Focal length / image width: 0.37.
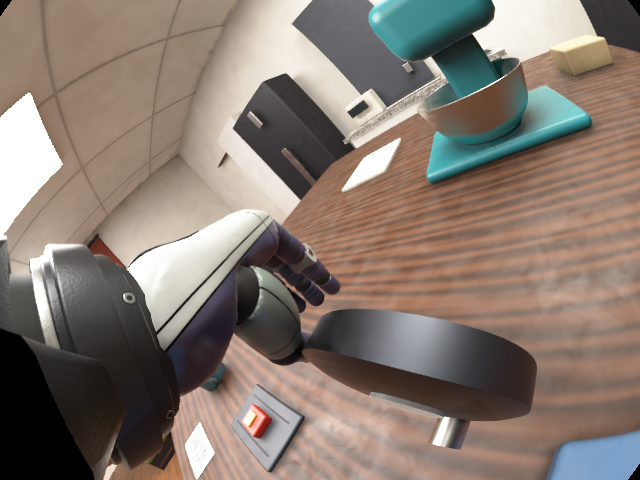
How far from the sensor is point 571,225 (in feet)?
0.52

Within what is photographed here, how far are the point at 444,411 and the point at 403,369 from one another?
0.05 m

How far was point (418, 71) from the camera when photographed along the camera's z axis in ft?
4.79

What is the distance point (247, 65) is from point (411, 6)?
2.75 meters

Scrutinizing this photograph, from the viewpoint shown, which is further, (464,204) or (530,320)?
(464,204)

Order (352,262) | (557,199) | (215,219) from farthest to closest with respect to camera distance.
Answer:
(215,219) > (352,262) > (557,199)

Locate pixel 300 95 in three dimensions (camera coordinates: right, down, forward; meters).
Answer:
(-0.191, -1.417, 2.004)

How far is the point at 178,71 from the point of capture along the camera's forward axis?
6.521ft

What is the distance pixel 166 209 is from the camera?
3.95m

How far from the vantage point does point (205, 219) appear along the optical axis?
4.45 m

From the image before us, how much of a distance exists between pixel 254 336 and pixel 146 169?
487.8 centimetres

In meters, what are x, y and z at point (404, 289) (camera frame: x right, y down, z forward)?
(0.118, 0.069, 0.309)

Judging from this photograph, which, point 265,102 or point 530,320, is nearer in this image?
point 530,320

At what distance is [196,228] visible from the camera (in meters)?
4.30

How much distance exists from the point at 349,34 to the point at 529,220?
2.11 meters

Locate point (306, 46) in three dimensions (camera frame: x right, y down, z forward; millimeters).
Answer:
(-134, -1923, 1783)

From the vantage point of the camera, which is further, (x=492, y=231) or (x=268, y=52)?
(x=268, y=52)

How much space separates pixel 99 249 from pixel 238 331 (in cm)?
487.9

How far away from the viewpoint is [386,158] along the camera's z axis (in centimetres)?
75.6

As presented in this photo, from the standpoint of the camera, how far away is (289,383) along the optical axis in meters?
0.32

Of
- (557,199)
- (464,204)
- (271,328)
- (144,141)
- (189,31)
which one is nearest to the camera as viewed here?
(271,328)

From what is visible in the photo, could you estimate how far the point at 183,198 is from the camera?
4215mm

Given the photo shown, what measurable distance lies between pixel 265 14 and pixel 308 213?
7.782ft
